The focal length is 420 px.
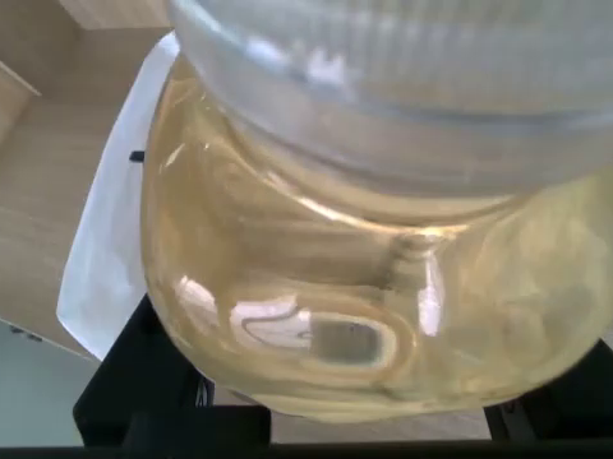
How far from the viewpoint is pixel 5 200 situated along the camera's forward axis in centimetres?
61.1

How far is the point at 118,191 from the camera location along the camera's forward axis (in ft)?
1.235

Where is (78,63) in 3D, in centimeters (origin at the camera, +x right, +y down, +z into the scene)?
(-38.2, -27.9, 68.9)

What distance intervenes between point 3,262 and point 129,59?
37.1 centimetres

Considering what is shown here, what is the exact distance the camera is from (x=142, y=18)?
0.617 m

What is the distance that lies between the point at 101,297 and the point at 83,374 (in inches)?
41.58

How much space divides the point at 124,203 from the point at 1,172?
412 millimetres

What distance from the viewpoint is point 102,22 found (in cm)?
65.3

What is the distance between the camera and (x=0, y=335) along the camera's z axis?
1349 mm

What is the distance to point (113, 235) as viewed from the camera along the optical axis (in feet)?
1.215

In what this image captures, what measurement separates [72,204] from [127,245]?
0.786 feet

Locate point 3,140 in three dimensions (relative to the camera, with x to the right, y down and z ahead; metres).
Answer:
(-0.471, -0.138, 0.635)

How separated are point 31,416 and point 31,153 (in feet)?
3.063

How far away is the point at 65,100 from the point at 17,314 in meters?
0.371

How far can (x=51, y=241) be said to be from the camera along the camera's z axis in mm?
538

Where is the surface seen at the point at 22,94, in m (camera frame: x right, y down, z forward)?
(-0.446, -0.212, 0.643)

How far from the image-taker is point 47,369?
1259mm

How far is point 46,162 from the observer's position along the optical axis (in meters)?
0.623
